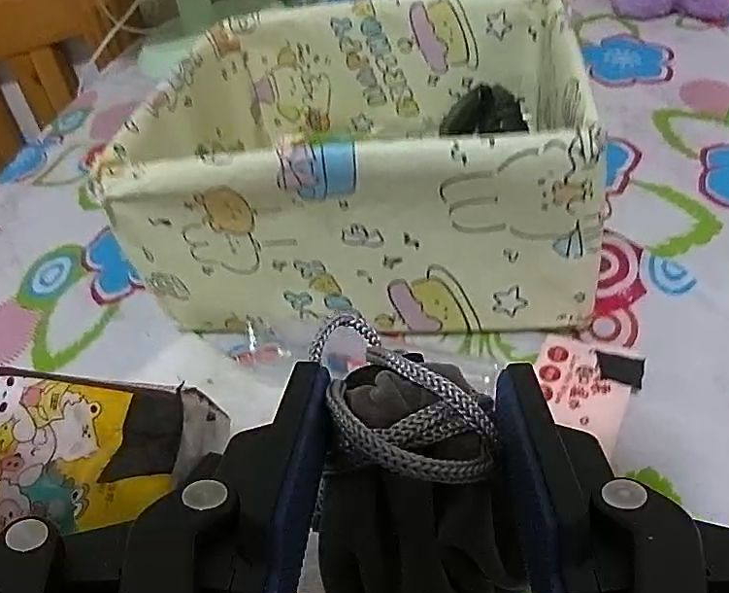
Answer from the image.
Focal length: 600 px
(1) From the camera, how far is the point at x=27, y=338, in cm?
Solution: Approximately 30.8cm.
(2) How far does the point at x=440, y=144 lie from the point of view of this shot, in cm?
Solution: The camera is 18.4cm from the point at x=440, y=144.
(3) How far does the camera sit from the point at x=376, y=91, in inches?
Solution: It's roughly 12.8in from the lens.
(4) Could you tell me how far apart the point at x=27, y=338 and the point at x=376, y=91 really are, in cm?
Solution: I'd say 24.8cm.
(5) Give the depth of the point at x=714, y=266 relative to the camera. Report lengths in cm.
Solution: I'd say 24.8cm.
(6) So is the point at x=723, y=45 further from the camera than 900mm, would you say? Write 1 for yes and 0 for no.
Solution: 0
